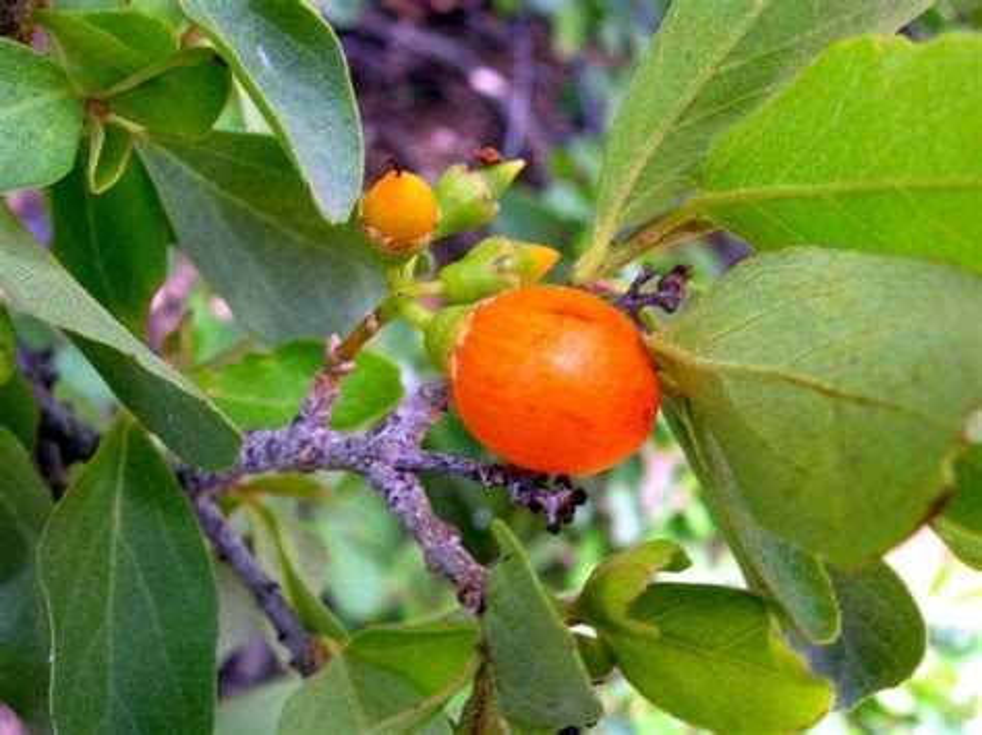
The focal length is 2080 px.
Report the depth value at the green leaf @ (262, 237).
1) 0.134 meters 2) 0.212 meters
2) 0.212 meters
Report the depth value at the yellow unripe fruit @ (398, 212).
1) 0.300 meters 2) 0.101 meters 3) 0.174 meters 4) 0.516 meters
3) 0.174 meters
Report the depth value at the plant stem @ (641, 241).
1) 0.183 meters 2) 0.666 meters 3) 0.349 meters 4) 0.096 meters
1) 0.183 meters
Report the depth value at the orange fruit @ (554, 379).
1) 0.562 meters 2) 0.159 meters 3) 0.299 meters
2) 0.159 meters
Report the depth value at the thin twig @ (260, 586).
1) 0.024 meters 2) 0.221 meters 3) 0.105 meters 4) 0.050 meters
2) 0.221 meters
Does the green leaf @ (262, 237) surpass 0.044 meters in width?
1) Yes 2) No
2) No
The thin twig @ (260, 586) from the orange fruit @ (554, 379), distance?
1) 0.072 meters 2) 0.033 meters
1) 0.072 meters
